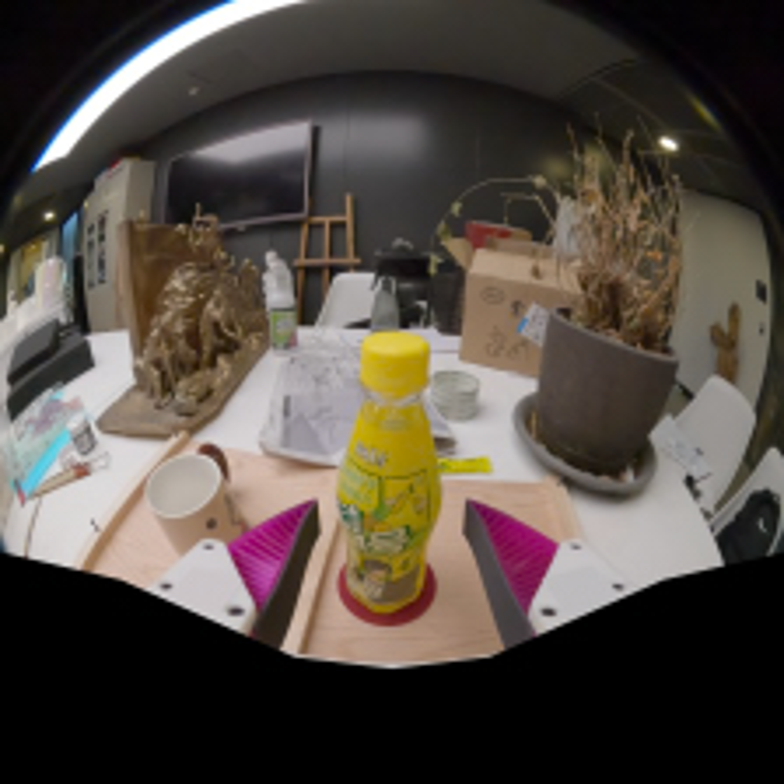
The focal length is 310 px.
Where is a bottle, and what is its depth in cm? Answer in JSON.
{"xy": [386, 477], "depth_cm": 14.4}
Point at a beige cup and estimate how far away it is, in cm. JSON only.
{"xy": [190, 495], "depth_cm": 25.5}
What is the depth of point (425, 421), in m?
0.149
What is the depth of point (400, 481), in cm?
14.4
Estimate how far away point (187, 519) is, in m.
0.186
